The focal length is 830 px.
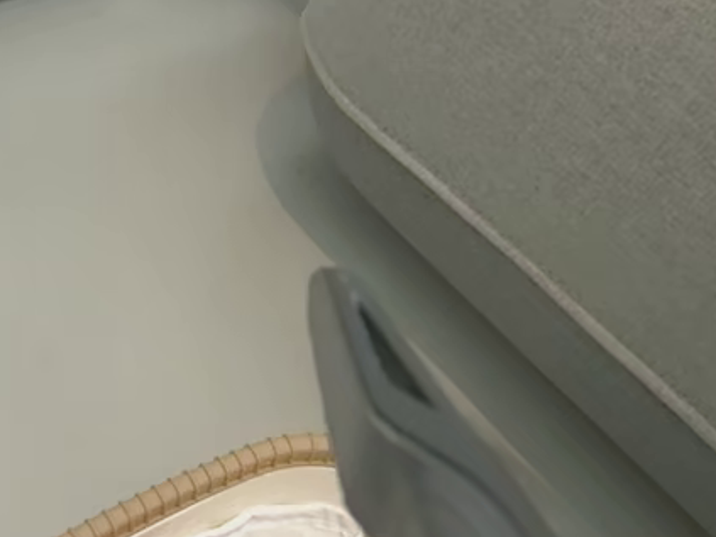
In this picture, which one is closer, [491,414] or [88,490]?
[88,490]

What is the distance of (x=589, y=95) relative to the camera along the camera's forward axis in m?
0.394

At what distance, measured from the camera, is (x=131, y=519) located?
0.268m

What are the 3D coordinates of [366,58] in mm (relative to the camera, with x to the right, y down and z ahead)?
(4, -114, 464)

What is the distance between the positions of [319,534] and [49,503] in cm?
15.9

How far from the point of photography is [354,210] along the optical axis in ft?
1.961

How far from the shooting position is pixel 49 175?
517 mm

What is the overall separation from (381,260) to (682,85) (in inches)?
9.63

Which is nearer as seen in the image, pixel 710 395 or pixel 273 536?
pixel 273 536

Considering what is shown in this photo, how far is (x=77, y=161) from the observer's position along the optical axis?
0.532m

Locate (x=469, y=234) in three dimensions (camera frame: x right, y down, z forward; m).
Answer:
(0.057, -0.019, 0.473)

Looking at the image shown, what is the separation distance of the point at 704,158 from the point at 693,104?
0.074ft

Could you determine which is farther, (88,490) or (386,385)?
(88,490)

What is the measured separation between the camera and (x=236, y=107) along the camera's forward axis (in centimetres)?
61.7

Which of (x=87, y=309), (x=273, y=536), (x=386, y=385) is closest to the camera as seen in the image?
(x=386, y=385)

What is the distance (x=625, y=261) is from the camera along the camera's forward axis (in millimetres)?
418

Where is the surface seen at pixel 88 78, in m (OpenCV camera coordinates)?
(-0.192, -0.141, 0.583)

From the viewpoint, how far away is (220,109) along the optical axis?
0.611m

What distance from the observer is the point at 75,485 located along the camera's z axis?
1.347 feet

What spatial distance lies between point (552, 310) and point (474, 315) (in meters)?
0.120

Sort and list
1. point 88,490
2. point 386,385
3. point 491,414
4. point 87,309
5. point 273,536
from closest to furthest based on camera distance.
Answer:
point 386,385 → point 273,536 → point 88,490 → point 87,309 → point 491,414

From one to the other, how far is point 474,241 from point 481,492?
399 mm

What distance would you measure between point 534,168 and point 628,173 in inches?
1.72
